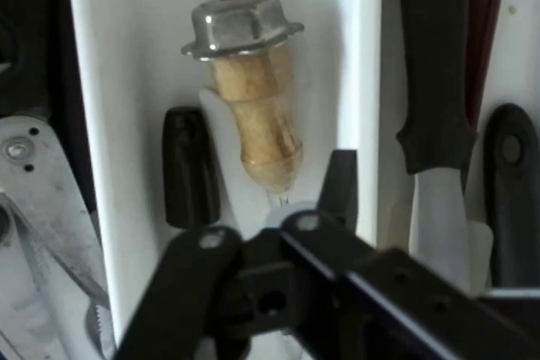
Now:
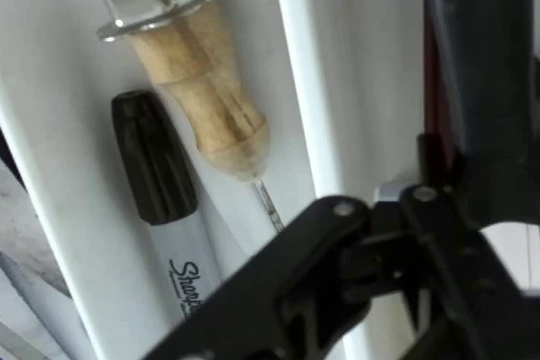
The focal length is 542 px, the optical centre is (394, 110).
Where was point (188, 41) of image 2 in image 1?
[265, 68]
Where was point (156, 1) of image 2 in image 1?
[250, 33]
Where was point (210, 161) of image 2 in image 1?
[253, 172]
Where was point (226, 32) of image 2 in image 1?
[290, 65]
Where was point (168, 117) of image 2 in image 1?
[211, 133]
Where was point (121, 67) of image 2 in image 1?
[177, 85]
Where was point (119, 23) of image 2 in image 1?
[212, 46]
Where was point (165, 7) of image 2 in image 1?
[254, 38]
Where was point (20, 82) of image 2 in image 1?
[109, 86]
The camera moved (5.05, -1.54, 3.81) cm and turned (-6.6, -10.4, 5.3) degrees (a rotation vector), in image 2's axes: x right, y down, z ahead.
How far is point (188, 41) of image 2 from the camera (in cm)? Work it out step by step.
Match in image 1: (265, 68)
Lens distortion: small
Corrected for the turn = (265, 68) rotated by (6.6, 10.4, -5.3) degrees = (358, 14)
Shift in x = 358 − 188 = 170 px
Pixels from centre = 358 − 394 = -36 px
Depth = (focal length × move right − pixels from centre × move ahead) / shift = (542 × 5.05 − (-36) × 3.81) / 170 = (2737.1 − (-137.16)) / 170 = 2874.26 / 170 = 16.9 cm
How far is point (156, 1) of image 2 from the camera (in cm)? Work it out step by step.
Match in image 1: (250, 33)
Lens distortion: small
Corrected for the turn = (250, 33) rotated by (6.6, 10.4, -5.3) degrees = (340, -19)
Shift in x = 340 − 156 = 184 px
Pixels from centre = 340 − 394 = -54 px
Depth = (focal length × move right − pixels from centre × move ahead) / shift = (542 × 5.05 − (-54) × 3.81) / 184 = (2737.1 − (-205.74)) / 184 = 2942.84 / 184 = 16.0 cm
